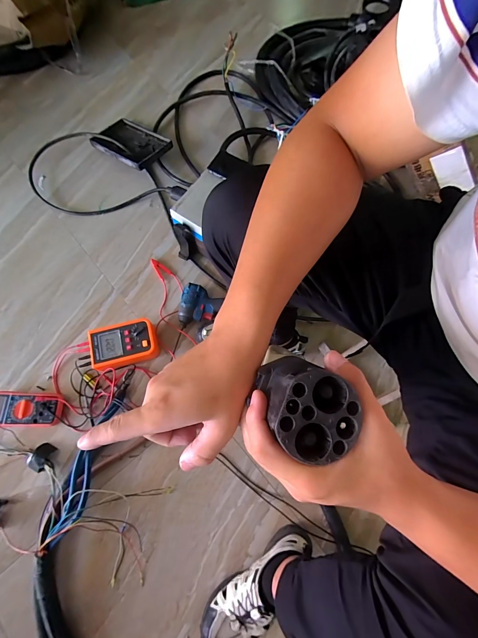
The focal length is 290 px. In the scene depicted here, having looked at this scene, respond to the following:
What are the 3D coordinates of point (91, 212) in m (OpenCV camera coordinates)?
(-0.487, -0.351, 0.954)

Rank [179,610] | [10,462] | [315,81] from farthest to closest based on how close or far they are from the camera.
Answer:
1. [315,81]
2. [10,462]
3. [179,610]

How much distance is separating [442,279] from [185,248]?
2.162ft

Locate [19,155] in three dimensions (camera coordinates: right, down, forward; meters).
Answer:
(-0.797, -0.594, 1.052)

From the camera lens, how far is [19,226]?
3.157 ft

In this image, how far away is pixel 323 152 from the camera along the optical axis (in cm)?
25.2

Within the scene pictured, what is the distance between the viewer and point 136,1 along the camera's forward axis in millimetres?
1447

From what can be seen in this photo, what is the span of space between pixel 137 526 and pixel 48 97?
150.8 cm

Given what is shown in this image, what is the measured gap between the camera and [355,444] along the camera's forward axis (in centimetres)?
20.0

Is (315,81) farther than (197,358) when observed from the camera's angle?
Yes

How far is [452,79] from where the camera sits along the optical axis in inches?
7.18

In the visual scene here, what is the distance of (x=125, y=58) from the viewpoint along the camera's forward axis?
120.5 centimetres

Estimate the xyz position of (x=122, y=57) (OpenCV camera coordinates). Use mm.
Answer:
(-484, -1086, 1204)

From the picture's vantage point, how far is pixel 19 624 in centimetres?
62.3

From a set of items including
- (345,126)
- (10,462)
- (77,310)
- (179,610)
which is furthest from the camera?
(77,310)

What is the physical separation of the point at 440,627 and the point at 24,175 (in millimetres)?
1372

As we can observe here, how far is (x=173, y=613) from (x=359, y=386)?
2.517 ft

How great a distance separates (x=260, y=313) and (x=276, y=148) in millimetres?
1019

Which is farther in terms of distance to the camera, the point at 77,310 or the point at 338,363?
the point at 77,310

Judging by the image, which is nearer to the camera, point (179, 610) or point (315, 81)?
point (179, 610)

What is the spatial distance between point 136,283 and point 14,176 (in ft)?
1.95

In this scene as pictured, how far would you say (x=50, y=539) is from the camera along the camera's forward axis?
1.927 feet

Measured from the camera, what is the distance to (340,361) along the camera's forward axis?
0.23m
